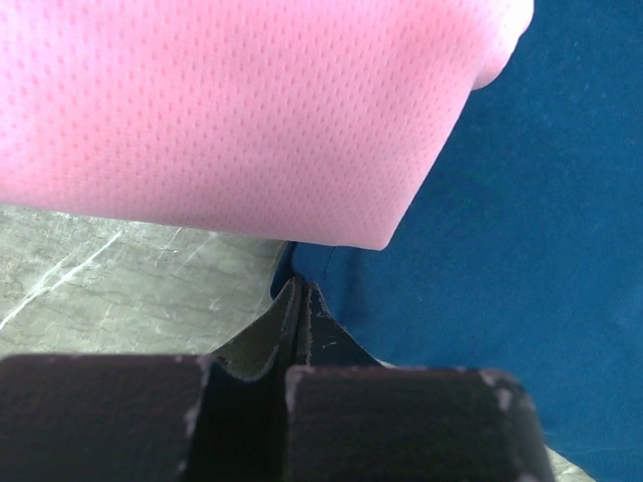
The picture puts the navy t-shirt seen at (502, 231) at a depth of 7.5in.
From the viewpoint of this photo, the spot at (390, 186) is 2.7in away.
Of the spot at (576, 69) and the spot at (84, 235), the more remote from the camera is the spot at (576, 69).
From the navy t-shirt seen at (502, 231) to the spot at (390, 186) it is 5.8in.
